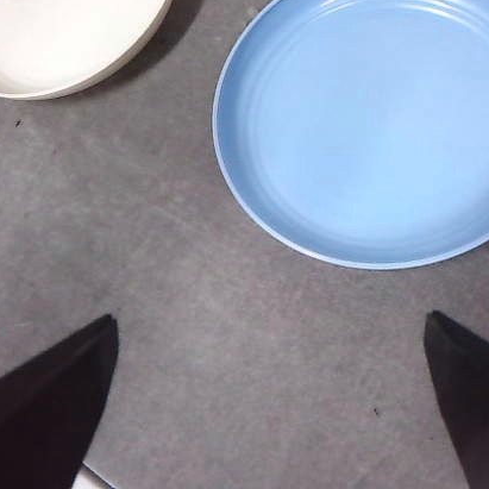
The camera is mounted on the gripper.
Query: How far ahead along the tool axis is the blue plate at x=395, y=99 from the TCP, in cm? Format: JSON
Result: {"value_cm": 22.3}
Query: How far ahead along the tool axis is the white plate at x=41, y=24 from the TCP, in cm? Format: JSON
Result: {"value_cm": 33.1}
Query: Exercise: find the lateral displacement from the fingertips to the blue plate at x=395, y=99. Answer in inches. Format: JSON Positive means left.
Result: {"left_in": -3.0}
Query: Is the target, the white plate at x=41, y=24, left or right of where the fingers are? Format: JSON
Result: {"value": "left"}
